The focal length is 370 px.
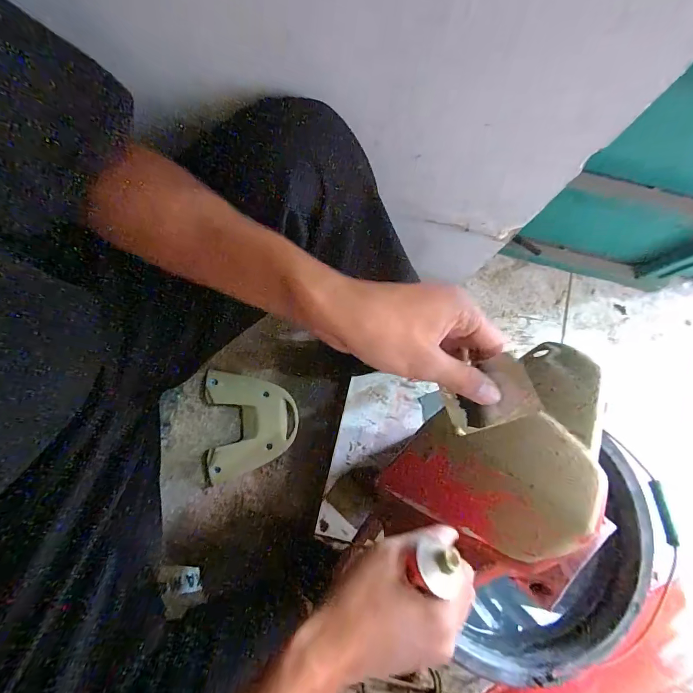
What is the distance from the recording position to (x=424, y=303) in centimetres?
23.5

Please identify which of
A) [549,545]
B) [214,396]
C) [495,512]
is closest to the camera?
[549,545]

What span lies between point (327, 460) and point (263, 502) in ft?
0.479

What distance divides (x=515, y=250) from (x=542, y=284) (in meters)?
0.089

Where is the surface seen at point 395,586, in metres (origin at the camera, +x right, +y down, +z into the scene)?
(0.033, 0.164, 0.258)

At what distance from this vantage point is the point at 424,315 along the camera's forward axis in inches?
9.18

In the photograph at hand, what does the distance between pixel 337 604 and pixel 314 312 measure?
19.6 centimetres

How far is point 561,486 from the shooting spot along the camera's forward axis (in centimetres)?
31.9

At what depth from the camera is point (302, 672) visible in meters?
0.230

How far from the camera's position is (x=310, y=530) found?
69.8cm

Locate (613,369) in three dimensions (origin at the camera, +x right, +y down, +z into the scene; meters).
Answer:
(0.539, 0.045, 0.763)

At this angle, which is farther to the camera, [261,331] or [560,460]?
[261,331]

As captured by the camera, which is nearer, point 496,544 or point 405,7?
point 405,7

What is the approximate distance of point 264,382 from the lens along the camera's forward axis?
0.743 metres

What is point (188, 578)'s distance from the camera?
0.548 meters

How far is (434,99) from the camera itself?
0.900 feet

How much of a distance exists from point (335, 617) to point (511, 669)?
1.088 ft

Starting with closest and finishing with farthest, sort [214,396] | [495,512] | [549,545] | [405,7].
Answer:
[405,7], [549,545], [495,512], [214,396]

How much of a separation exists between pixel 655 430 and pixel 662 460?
0.189 feet

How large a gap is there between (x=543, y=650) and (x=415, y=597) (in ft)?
1.074

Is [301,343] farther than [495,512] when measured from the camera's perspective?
Yes

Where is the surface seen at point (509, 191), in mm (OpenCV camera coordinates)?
(155, -148, 353)

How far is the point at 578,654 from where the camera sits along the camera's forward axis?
1.421ft
